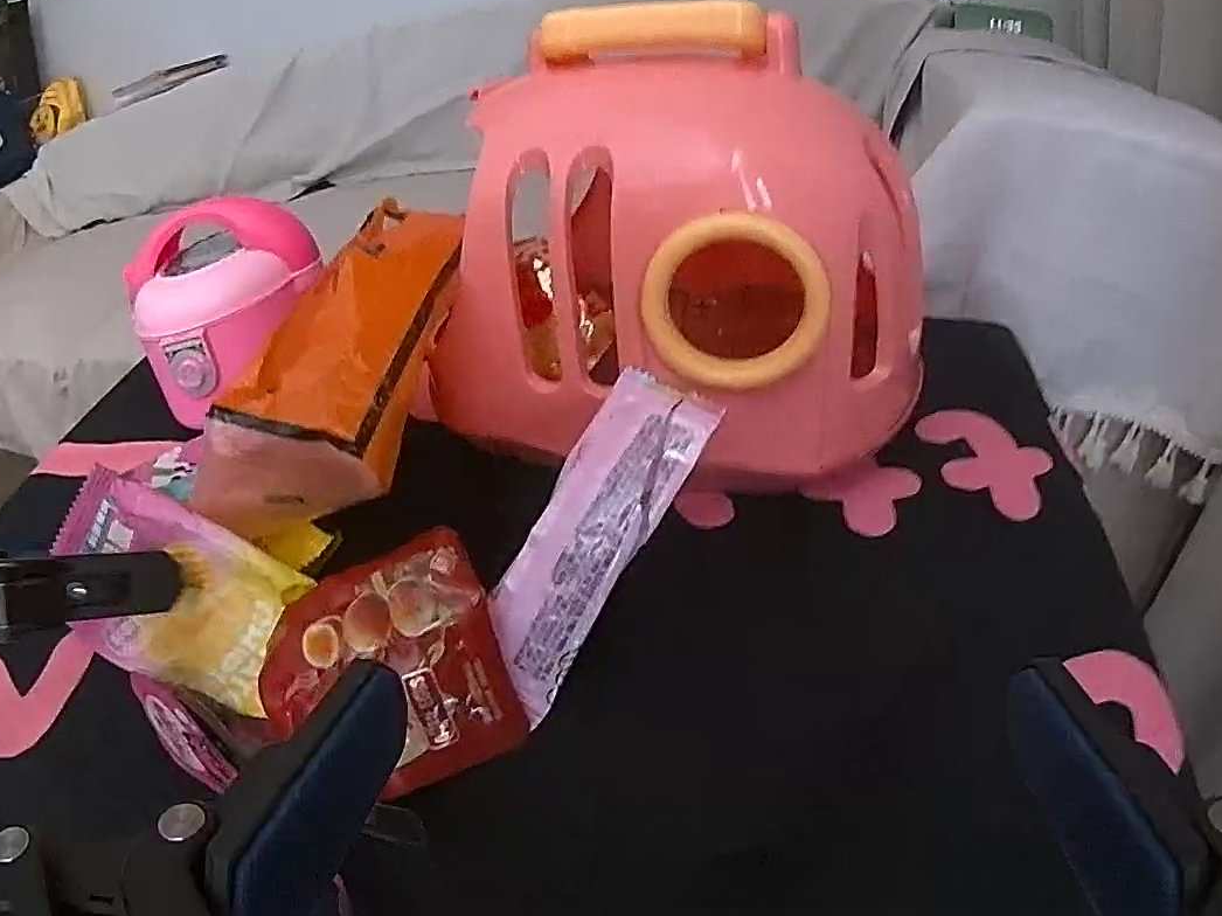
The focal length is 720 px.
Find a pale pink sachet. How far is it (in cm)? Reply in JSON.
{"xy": [618, 531], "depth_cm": 21.2}
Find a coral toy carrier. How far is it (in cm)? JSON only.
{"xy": [700, 273], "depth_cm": 21.6}
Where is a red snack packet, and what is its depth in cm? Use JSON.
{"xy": [408, 647], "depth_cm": 18.4}
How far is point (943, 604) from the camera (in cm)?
22.9
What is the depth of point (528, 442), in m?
0.268
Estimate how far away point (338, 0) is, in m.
1.135
